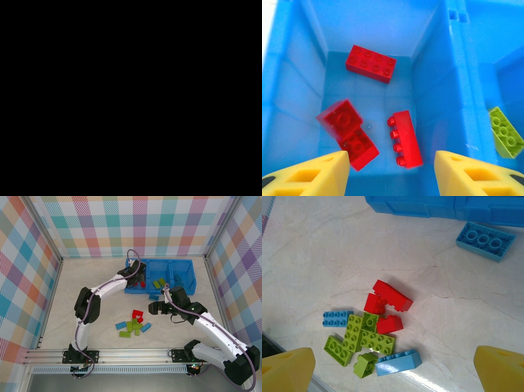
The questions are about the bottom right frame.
Give me the depth of the small blue brick located at (337, 318).
~31.3 cm
how far to the tilted blue brick located at (398, 362) from gripper tips in each direction
right by 0.9 cm / down by 11.7 cm / forward by 9.5 cm
Is the small blue brick located at (337, 318) left or right of the robot hand?
left
